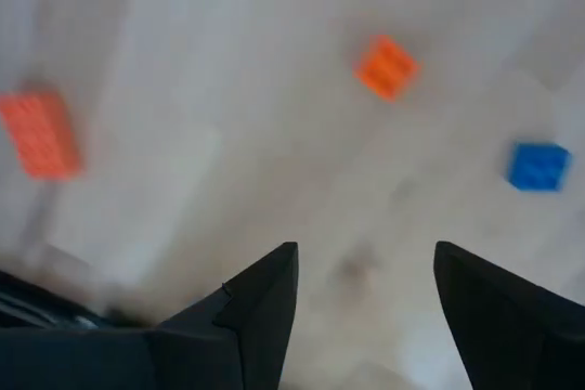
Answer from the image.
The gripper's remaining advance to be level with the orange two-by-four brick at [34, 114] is 15.8 centimeters.
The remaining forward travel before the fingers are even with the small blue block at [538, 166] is 15.4 centimeters.
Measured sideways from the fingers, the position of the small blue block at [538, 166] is 14.4 centimeters right.
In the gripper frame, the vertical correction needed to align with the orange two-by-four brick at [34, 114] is 2.7 centimeters up.
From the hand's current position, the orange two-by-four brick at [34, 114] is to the left.
